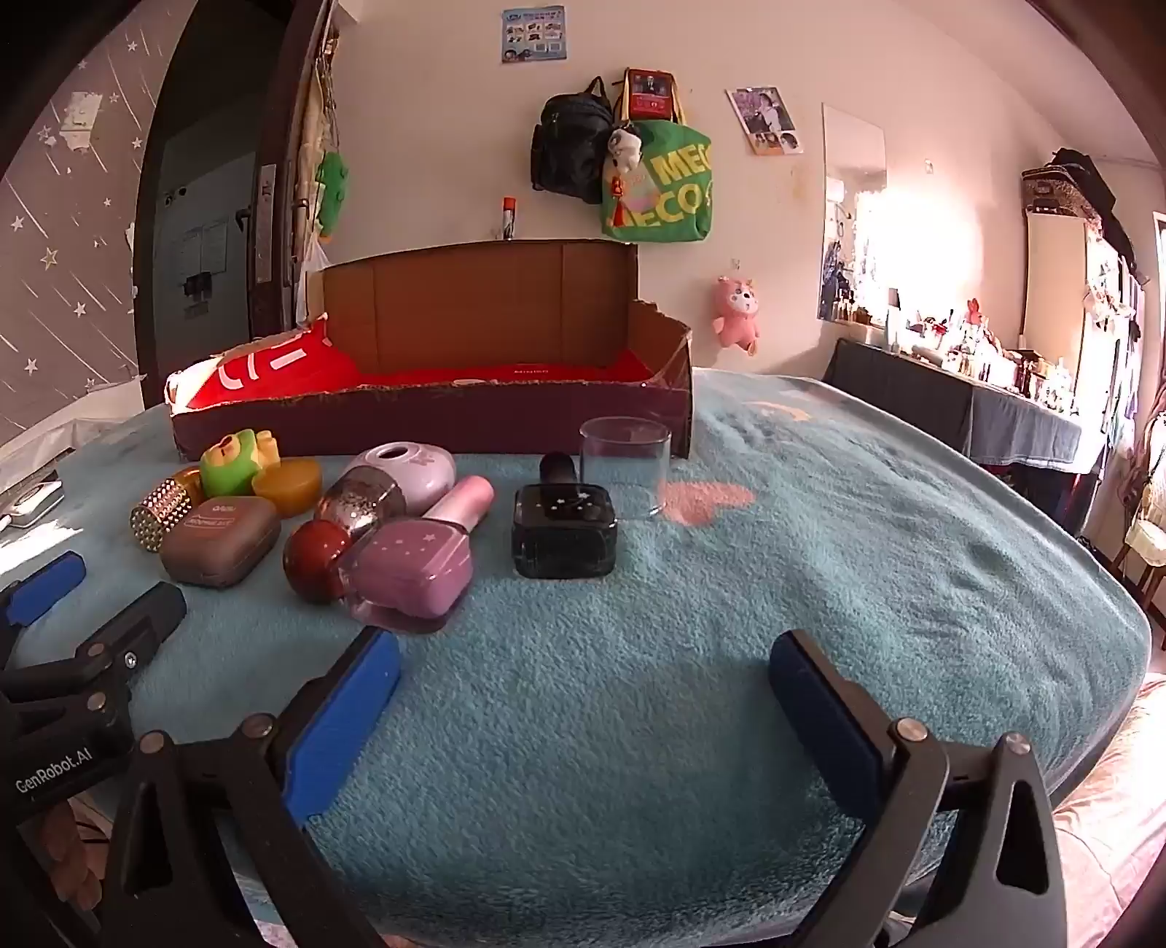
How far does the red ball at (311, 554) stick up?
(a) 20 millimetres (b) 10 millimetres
(a)
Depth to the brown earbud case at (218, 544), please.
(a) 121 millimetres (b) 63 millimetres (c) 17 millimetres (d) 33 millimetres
(a)
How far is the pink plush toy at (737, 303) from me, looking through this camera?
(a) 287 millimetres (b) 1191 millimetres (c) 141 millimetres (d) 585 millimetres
(b)
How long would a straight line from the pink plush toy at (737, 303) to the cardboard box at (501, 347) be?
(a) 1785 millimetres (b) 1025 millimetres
(b)
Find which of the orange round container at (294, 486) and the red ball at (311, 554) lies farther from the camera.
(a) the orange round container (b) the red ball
(a)
